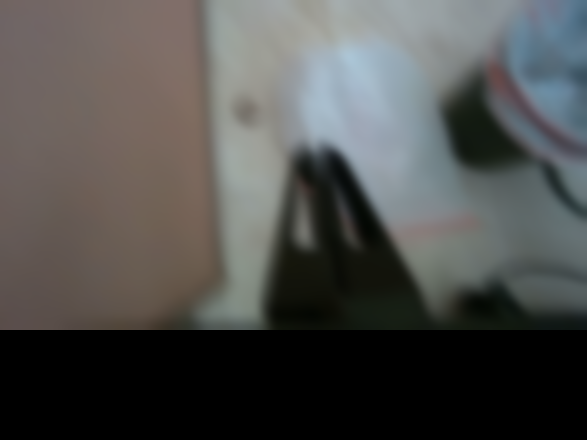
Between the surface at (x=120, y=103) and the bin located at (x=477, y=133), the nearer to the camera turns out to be the surface at (x=120, y=103).
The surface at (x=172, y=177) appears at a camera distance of 439 millimeters.
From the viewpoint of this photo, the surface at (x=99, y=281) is 274 millimeters away.
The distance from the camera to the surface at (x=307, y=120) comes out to 529 millimeters.
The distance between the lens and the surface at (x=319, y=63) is 539 millimeters.
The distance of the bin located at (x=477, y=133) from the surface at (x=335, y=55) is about 299 millimeters.
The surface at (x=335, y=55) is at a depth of 543 millimeters.
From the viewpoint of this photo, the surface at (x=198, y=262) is 495 millimeters away.
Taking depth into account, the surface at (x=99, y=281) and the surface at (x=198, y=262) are 227 millimeters apart.
